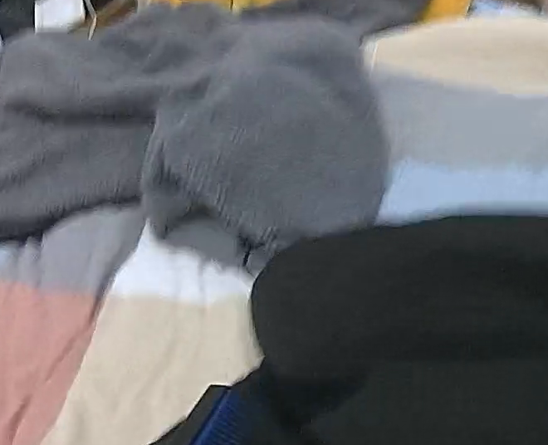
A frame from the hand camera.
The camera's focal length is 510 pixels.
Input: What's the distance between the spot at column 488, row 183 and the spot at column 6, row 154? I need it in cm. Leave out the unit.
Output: 50.6
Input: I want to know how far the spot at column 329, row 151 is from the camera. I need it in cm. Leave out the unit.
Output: 40.0
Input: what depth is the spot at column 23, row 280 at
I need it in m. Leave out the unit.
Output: 0.439
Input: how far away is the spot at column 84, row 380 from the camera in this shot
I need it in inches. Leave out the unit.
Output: 13.1
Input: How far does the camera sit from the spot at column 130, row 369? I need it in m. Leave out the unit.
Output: 0.335
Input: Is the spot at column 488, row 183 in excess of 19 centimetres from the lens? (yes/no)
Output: yes
